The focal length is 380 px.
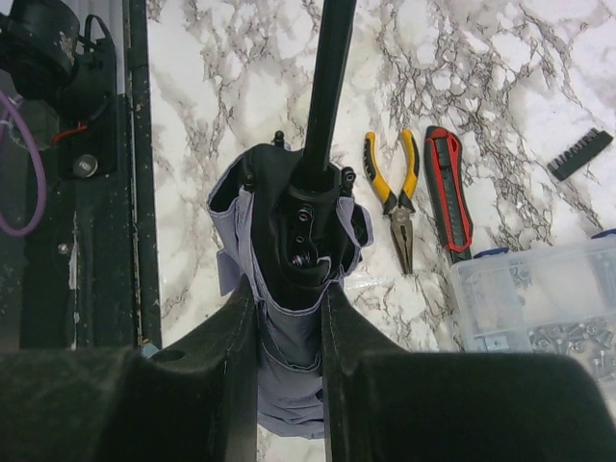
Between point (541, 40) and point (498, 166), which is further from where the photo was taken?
point (541, 40)

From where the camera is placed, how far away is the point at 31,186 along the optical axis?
452 millimetres

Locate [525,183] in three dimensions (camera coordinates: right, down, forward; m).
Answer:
(0.234, -0.054, 0.410)

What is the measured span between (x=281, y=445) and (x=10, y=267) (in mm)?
361

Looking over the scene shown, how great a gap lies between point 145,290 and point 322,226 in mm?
355

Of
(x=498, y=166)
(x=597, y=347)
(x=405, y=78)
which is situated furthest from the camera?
(x=405, y=78)

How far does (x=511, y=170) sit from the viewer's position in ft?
1.360

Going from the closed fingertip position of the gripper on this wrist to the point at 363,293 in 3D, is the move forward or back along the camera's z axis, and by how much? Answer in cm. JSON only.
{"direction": "forward", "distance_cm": 24.1}

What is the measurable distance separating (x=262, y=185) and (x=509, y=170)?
0.386 m

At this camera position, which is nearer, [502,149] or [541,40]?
[502,149]

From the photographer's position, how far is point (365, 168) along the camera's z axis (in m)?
0.428

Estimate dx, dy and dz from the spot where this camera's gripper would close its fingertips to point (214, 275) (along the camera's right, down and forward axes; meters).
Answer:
(-0.098, 0.026, 0.258)

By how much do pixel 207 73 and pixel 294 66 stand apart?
11.2 centimetres

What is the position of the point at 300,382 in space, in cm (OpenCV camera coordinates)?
(-0.3, 5.0, 12.5)

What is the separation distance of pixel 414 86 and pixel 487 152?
0.118 meters

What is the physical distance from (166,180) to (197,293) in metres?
0.141

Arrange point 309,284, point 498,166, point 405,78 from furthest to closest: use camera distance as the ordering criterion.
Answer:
point 405,78, point 498,166, point 309,284

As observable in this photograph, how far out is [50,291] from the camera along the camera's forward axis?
0.413 m

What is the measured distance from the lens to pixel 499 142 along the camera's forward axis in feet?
1.394

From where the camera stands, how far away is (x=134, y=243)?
427mm

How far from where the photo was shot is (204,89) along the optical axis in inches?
18.74

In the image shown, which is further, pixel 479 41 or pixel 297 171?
pixel 479 41

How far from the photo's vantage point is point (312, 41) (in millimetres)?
484

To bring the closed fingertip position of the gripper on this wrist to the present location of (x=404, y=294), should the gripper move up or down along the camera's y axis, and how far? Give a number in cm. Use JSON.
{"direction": "down", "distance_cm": 4.3}

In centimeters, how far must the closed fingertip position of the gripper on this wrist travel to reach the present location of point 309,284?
4.3

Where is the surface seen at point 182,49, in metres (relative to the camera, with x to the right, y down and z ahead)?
(-0.170, -0.243, 0.497)

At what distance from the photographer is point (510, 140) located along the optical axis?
42.5 cm
